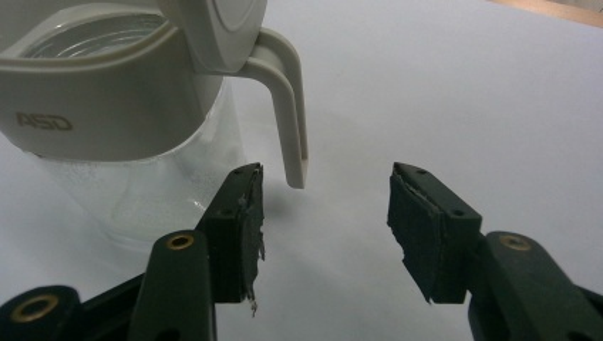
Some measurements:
Query: I'd like the distance from the camera to point (418, 142). I need it in centimeters. Round it. Digits only.
Result: 20
Query: What's the distance to point (552, 64) from the camera position? I need it in centimeters. Round it. Digits only.
Result: 26
Query: camera-to-point (343, 132) minus camera-to-lidded jar at (128, 121)? I need it in centimeters. Round it. Digits only.
Result: 12
Query: Given 4cm, is point (498, 299) nearer the camera than that?
Result: Nope.
Query: Please report the distance between the lens and point (572, 56). I need it in centimeters. Round it. Digits only.
Result: 27
Query: So how far away from us is point (23, 131) in this picture? I need it in centimeters. Round it. Digits only.
Result: 9
Query: I want to know how far the lidded jar at (128, 121) is from point (502, 74). I need it in centimeters. Round it. Digits only.
Result: 27
